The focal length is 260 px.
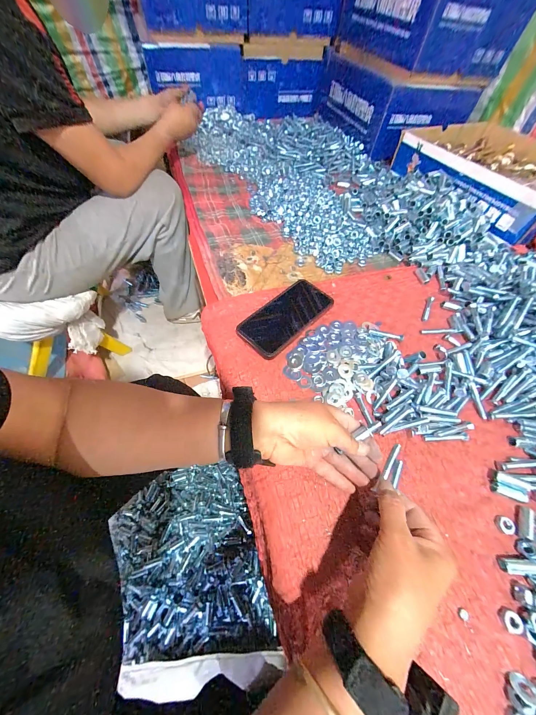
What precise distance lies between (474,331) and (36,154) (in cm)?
82.0

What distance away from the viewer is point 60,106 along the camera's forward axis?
0.421 metres

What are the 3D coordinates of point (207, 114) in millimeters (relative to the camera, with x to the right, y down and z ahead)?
(-208, -833, 883)

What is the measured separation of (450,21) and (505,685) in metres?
1.197

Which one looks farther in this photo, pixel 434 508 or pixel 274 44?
pixel 274 44

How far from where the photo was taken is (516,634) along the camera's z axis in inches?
9.83

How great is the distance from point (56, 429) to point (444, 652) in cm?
42.1

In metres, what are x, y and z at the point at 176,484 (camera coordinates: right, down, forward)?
(-0.243, 0.335, 0.680)

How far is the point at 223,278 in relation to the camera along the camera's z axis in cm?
48.0

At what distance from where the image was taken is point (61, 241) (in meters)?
0.558

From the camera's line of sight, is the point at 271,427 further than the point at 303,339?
No

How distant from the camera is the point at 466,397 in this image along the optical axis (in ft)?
1.225

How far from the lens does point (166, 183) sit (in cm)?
62.2

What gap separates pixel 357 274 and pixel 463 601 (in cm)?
47.7

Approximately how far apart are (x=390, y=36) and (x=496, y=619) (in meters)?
1.270

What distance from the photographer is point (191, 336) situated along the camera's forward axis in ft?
3.127

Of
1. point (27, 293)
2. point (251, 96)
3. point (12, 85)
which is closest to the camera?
point (12, 85)

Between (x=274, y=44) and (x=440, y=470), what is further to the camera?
(x=274, y=44)

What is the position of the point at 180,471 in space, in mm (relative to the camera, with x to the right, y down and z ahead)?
(-242, 314, 708)

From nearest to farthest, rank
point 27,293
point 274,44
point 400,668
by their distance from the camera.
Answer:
1. point 400,668
2. point 27,293
3. point 274,44

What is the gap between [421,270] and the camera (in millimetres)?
505

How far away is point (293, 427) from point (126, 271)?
1.095m

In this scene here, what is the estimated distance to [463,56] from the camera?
0.694 metres
